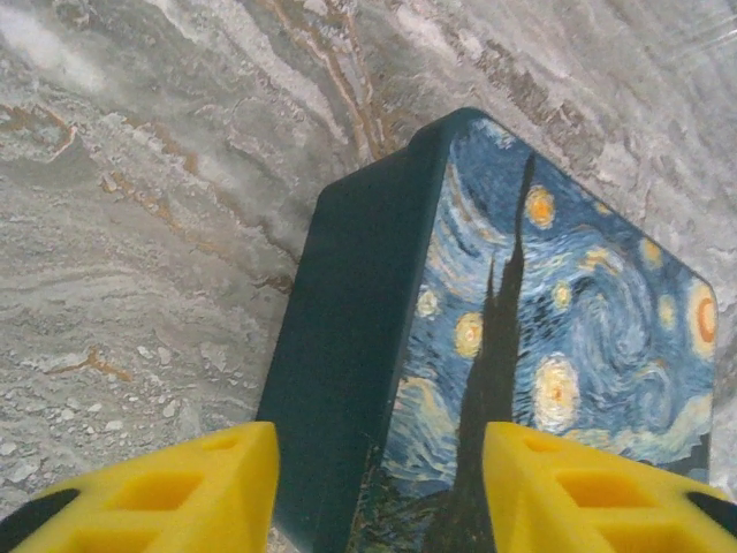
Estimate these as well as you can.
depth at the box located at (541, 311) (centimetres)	13.2
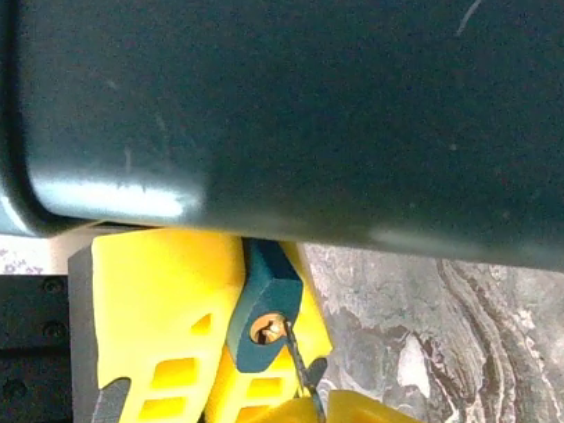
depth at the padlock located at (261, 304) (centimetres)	10.5
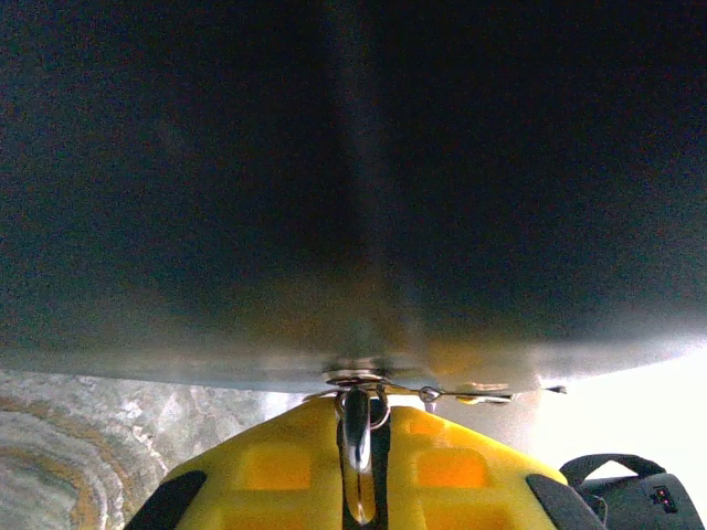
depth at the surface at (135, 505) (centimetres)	9.9
